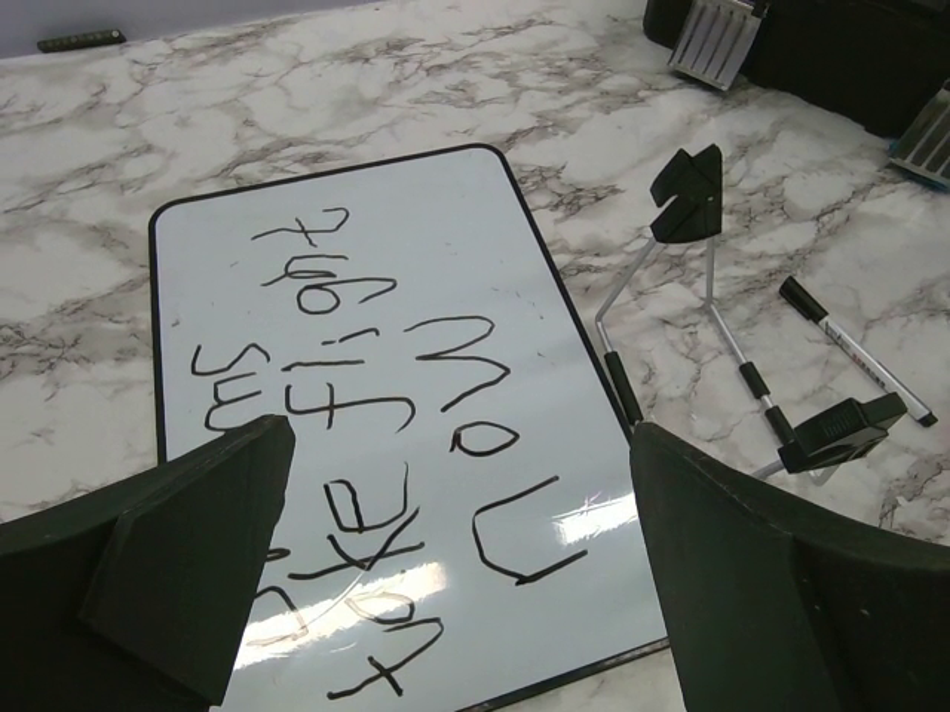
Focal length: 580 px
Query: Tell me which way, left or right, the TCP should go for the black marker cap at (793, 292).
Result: Right, that's it.
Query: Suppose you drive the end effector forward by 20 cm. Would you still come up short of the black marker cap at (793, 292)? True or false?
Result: true
